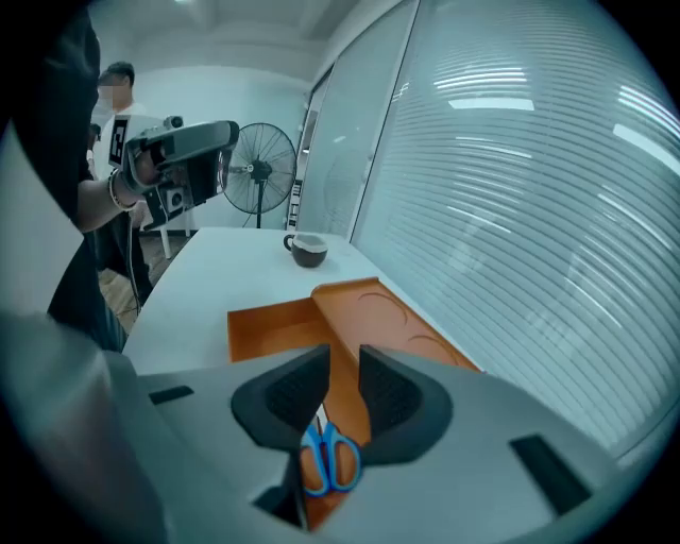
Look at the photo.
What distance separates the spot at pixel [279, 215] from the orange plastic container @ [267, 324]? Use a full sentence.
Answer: The real-world distance between the spot at pixel [279, 215] and the orange plastic container @ [267, 324] is approximately 235.2 cm.
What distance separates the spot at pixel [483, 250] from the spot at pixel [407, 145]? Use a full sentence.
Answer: The real-world distance between the spot at pixel [483, 250] and the spot at pixel [407, 145] is approximately 41.2 cm.
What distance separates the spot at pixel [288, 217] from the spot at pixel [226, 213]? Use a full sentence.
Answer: The real-world distance between the spot at pixel [288, 217] and the spot at pixel [226, 213] is approximately 88.1 cm.
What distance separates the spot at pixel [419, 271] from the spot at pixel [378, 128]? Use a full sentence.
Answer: The real-world distance between the spot at pixel [419, 271] and the spot at pixel [378, 128] is approximately 58.0 cm.
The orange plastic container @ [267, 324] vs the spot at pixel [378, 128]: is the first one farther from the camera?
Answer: no
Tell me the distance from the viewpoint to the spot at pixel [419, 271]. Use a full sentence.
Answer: In this image, the depth of the spot at pixel [419, 271] is roughly 44.9 cm.
